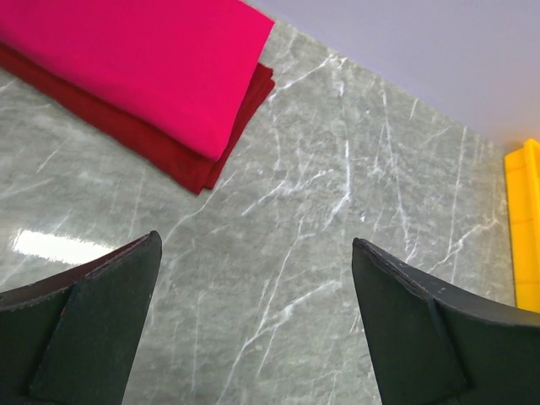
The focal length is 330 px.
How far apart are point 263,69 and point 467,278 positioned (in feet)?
1.627

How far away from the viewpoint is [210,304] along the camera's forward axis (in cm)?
36.4

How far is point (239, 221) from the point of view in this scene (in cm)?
40.5

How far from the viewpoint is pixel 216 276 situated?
0.375m

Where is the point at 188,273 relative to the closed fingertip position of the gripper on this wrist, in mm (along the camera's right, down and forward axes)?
(-82, 58, 212)

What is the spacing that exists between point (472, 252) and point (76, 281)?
67.6cm

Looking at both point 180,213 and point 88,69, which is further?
point 180,213

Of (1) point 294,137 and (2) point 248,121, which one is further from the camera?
(1) point 294,137

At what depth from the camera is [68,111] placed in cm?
34.6

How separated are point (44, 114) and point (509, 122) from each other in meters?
0.818

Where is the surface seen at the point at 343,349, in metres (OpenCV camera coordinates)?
(0.098, 0.189, 0.427)

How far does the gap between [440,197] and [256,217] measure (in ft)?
1.250

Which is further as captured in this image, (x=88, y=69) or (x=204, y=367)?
(x=204, y=367)

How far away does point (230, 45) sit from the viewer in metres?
0.399

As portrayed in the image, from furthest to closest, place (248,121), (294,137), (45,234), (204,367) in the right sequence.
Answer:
(294,137), (248,121), (204,367), (45,234)

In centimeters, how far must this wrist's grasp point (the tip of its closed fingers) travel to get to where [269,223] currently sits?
27.5

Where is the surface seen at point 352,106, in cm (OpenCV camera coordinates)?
(14.0, -16.5, 55.4)

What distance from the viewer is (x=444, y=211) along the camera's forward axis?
59.7 centimetres

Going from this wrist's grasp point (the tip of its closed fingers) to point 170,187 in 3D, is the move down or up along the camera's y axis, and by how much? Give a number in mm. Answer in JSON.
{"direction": "up", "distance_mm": 37}

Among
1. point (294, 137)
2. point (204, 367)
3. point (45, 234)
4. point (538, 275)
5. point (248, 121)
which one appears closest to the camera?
point (45, 234)

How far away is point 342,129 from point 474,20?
9.71 inches

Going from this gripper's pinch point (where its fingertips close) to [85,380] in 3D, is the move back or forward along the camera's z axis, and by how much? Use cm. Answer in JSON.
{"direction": "back", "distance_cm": 5.9}

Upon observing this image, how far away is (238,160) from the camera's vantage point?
42.6 centimetres

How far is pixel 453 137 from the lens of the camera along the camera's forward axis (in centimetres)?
67.4

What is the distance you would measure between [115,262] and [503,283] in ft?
2.400

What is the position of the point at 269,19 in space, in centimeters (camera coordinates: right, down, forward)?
(0.1, -24.8, 44.1)

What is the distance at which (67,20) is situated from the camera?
1.068ft
